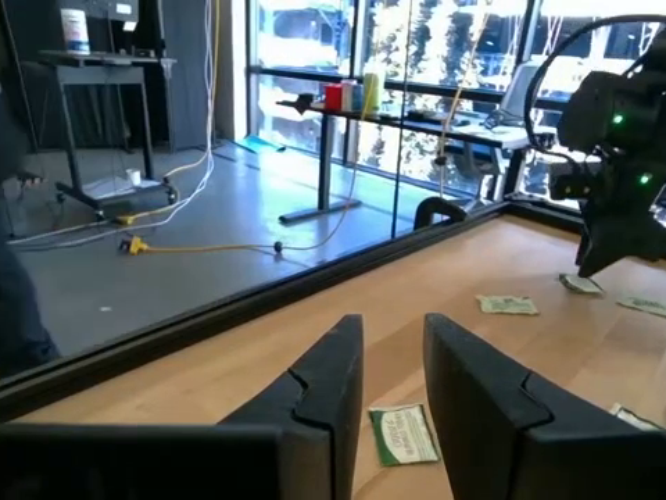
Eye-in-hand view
* **line length the spot at column 511, row 247 to the spot at column 508, row 189 (metres):** 1.81
* **the spot at column 605, row 263 depth value (metres):** 0.51
* **the spot at column 511, row 247 distance from viewpoint (metres):** 0.64
* **measured depth of the spot at column 330, row 150 (metres):** 3.13
* **deeper of the spot at column 533, row 393 and the spot at column 308, row 181:** spot at column 308, row 181
* **the spot at column 508, row 189 or the spot at column 272, row 207 nearer camera:** spot at column 508, row 189
